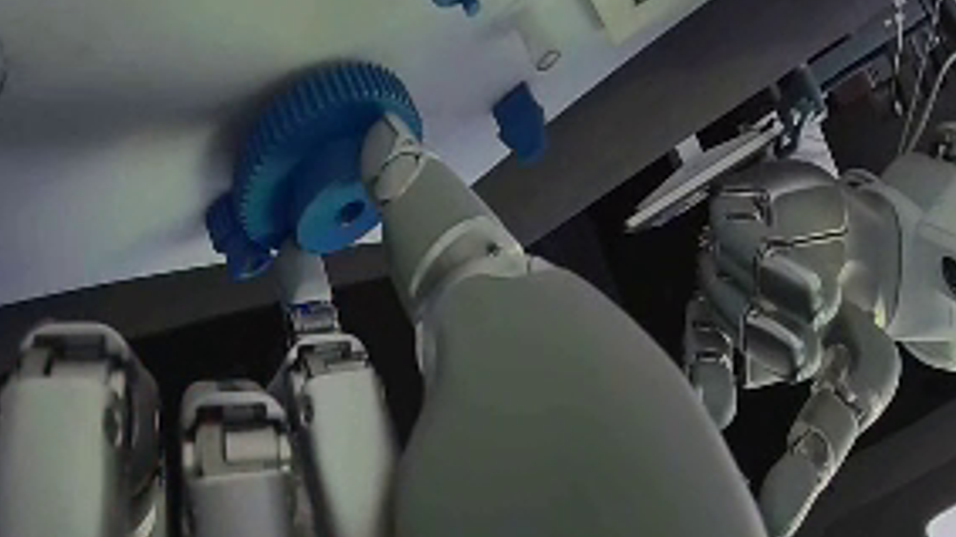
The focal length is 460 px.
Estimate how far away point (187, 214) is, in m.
0.14
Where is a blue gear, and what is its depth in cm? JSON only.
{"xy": [298, 177], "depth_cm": 12.3}
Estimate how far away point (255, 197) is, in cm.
12.4
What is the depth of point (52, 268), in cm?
11.9
